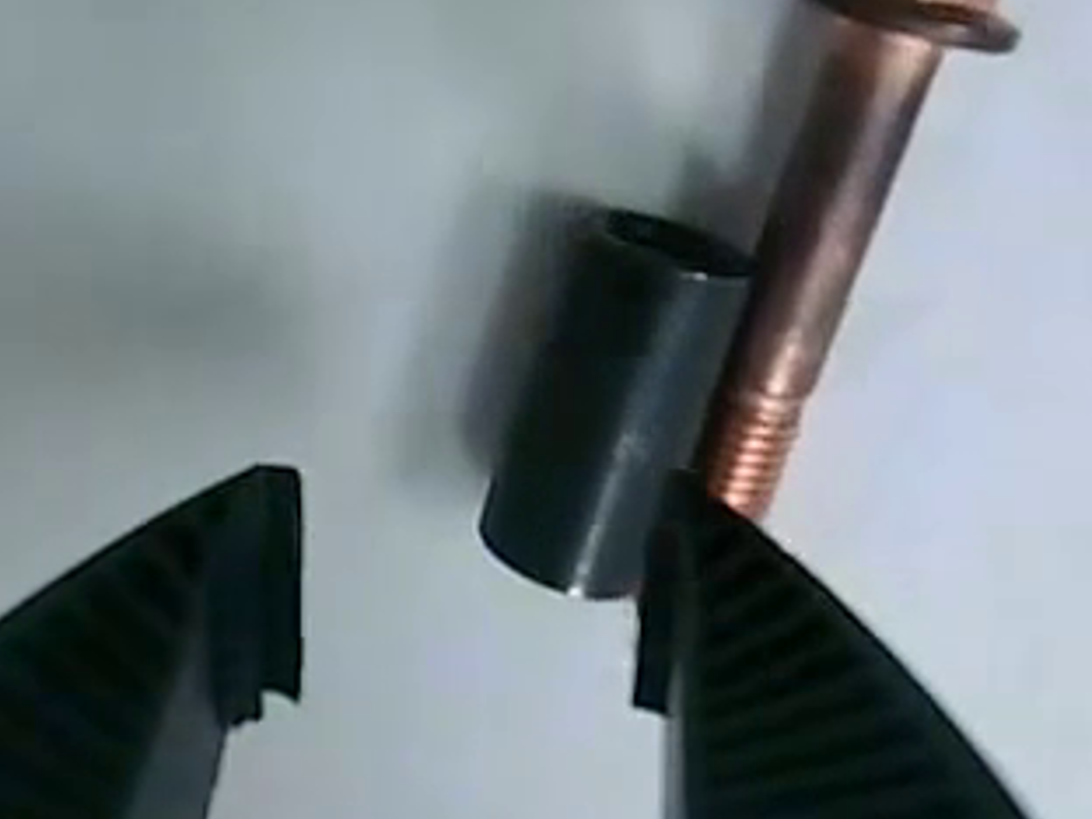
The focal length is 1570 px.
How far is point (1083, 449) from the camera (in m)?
0.159
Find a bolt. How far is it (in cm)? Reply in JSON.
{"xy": [845, 180], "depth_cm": 14.2}
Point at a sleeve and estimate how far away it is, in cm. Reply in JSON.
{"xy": [617, 400], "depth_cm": 14.2}
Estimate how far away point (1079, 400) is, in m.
0.157
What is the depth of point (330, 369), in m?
0.157
